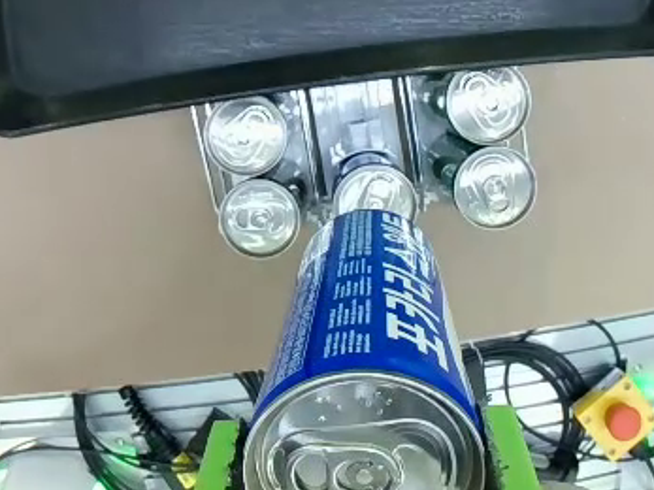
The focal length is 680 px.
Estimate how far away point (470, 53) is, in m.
0.33
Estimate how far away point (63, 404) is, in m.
0.77
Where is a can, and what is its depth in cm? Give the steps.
Position in the image: (247, 129)
Edges: (206, 136), (287, 136)
Size in the image = 287 − 206 = 81 px
Physical size ≈ 5.1 cm
Depth = focal length × physical size ÷ size in the image = 680 × 5.1 ÷ 81 = 42.8 cm
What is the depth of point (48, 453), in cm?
76.4
